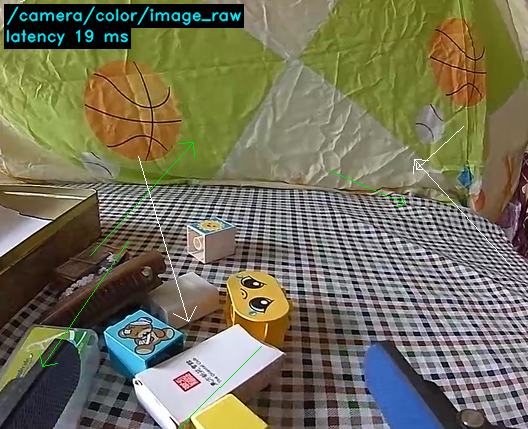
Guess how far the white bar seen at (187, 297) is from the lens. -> approximately 9 inches
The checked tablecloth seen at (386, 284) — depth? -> approximately 13 inches
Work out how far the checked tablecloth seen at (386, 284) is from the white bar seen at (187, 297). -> approximately 8 inches
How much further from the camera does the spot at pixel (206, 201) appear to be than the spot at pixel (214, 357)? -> approximately 12 inches
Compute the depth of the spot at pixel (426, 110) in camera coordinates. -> approximately 21 inches
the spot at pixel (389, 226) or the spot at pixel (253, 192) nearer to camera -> the spot at pixel (389, 226)
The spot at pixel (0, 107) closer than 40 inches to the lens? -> yes
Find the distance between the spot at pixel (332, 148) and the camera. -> approximately 21 inches
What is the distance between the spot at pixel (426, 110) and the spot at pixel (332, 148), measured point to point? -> approximately 7 inches
